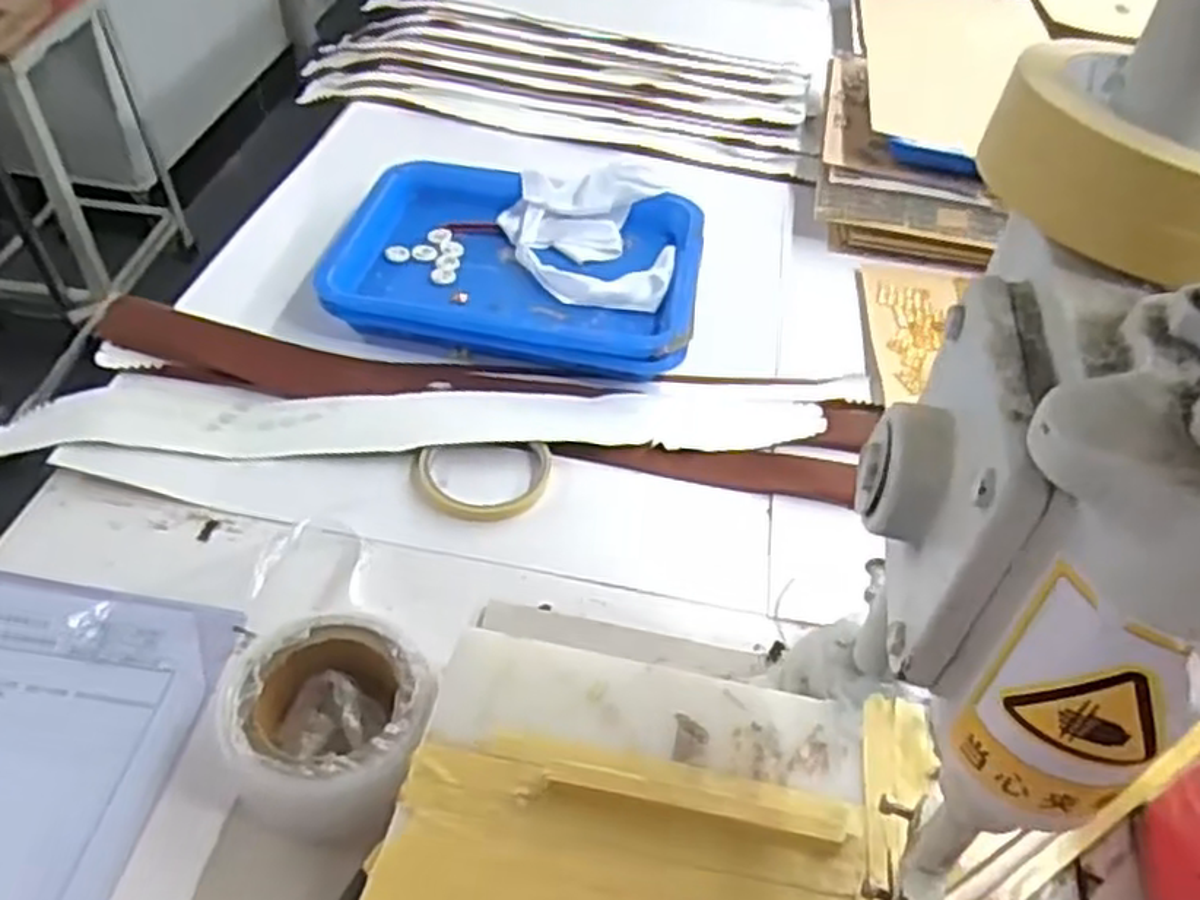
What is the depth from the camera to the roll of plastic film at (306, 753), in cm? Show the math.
Opposite edges: (328, 613), (328, 842)
True size across the line of sight: about 11.3 cm
Apparent size = 842 - 613 = 229 px
Focal length: about 940 px
Depth = focal length * true size / apparent size = 940 * 11.3 / 229 = 46.4 cm
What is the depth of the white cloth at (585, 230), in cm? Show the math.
Opposite edges: (511, 245), (673, 245)
True size across the line of sight: about 13.7 cm
Apparent size = 673 - 511 = 162 px
Depth = focal length * true size / apparent size = 940 * 13.7 / 162 = 79.5 cm
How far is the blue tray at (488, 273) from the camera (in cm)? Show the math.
Opposite edges: (327, 247), (697, 295)
True size across the line of sight: about 30.8 cm
Apparent size = sqrt((697 - 327)^2 + (295 - 247)^2) = 373 px
Depth = focal length * true size / apparent size = 940 * 30.8 / 373 = 77.6 cm
